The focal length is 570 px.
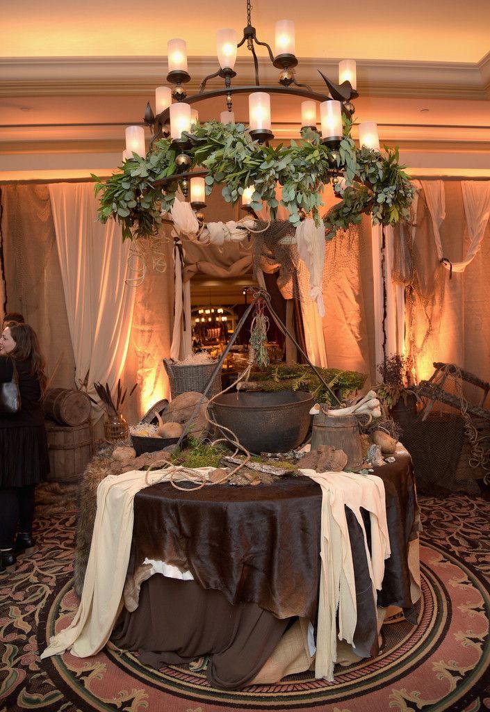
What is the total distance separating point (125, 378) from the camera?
676cm

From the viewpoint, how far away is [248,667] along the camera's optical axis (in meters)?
2.72

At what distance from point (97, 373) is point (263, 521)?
14.1ft

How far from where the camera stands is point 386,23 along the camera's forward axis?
5.06m

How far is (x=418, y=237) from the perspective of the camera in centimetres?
720

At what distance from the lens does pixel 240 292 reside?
11523 mm

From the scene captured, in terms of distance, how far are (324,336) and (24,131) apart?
422 centimetres

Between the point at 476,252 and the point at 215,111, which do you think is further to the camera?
the point at 476,252

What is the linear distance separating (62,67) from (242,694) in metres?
5.23

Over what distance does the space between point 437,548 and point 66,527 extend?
319 cm

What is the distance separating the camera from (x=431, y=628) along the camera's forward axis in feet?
10.4

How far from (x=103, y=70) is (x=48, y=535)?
422 centimetres

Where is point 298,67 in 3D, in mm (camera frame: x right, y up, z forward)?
(506, 2722, 5371)

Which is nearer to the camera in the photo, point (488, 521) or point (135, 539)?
point (135, 539)

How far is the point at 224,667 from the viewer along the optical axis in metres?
2.74

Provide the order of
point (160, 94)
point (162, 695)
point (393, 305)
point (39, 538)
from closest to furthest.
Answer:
point (162, 695) → point (160, 94) → point (39, 538) → point (393, 305)

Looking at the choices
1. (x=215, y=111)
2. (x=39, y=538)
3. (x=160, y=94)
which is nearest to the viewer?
(x=160, y=94)

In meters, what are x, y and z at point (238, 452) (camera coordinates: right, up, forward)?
(-0.04, -0.59, 3.50)

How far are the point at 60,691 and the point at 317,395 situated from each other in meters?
2.56

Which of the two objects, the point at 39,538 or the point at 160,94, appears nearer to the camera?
the point at 160,94

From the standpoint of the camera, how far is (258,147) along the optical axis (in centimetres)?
271

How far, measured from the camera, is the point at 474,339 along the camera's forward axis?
749cm

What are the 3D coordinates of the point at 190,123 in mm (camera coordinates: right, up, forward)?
(-281, 1191, 2912)
